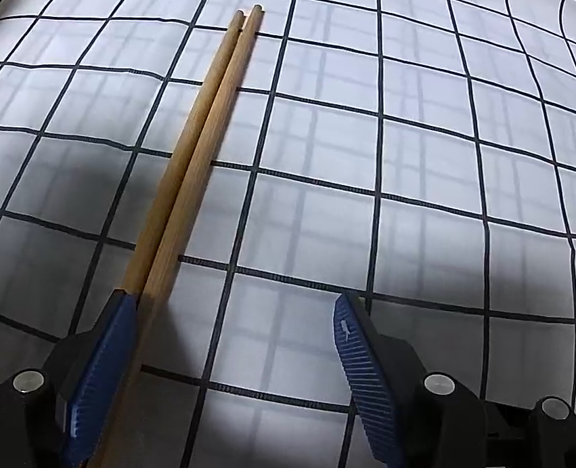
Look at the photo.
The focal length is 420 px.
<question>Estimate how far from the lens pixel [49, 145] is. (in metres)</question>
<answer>around 0.148 m</answer>
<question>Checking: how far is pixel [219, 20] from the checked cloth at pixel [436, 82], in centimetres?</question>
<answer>around 11.1 cm</answer>
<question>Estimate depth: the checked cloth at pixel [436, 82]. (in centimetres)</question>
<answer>around 18.2 cm</answer>
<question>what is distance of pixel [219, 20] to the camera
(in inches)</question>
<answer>around 7.3 in</answer>
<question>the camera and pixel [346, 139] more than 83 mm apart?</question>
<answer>yes</answer>
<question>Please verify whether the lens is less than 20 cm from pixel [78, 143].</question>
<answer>yes</answer>
